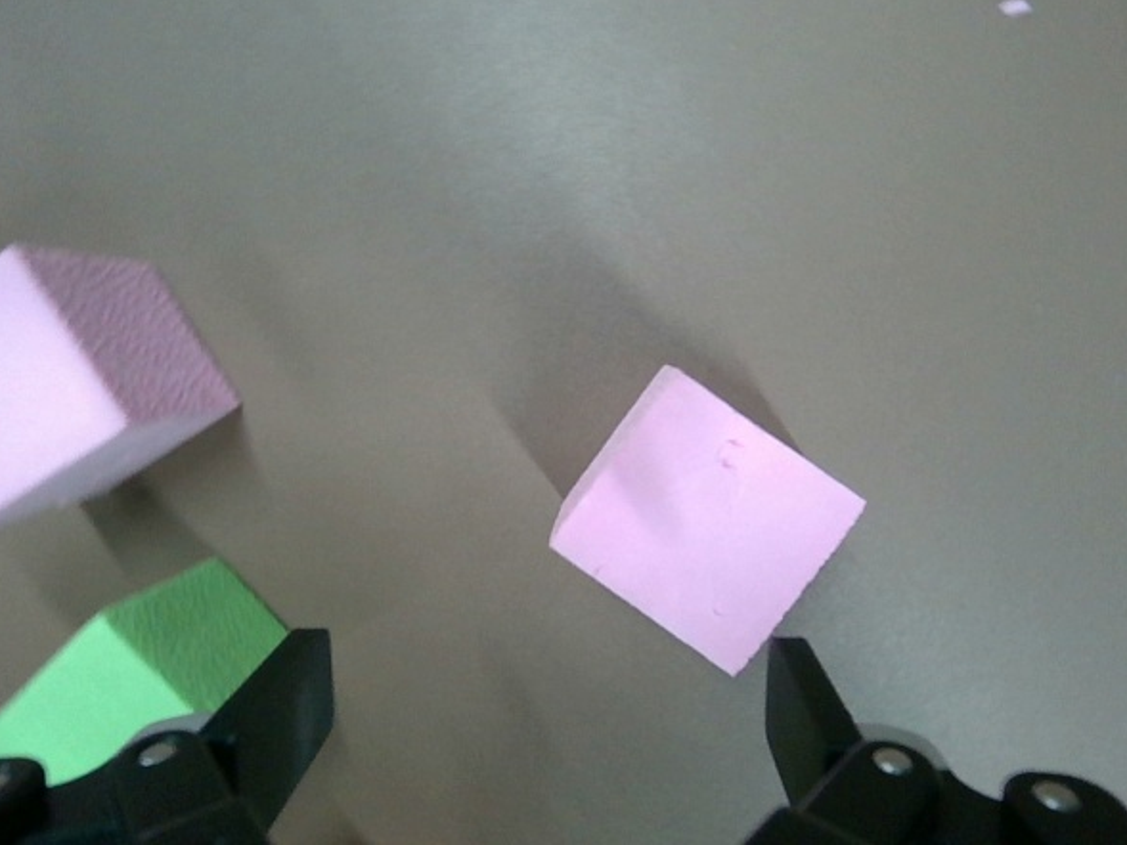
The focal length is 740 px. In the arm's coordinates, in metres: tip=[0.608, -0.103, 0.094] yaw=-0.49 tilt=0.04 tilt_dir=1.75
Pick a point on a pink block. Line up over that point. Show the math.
Pink block: pixel (699, 519)
Where the gripper would land: (576, 554)
Error right in the image ≈ 0.037 m
Error up in the image ≈ 0.026 m
Image right, in the arm's axes = (cos(yaw), sin(yaw)) = (cos(-0.49), sin(-0.49)) = (0.882, -0.471)
Image up, in the arm's axes = (-sin(yaw), cos(yaw)) = (0.471, 0.882)
Move = error right × image right + error up × image up = 0.037 × (0.882, -0.471) + 0.026 × (0.471, 0.882) = (0.045, 0.006) m
New position = tip + move = (0.608, -0.103) + (0.045, 0.006) = (0.653, -0.097) m
Distance to move = √(0.045² + 0.006²) = 0.045 m
Lined up to begin with (within 0.02 m)? 0.045 ≥ 0.02, so no
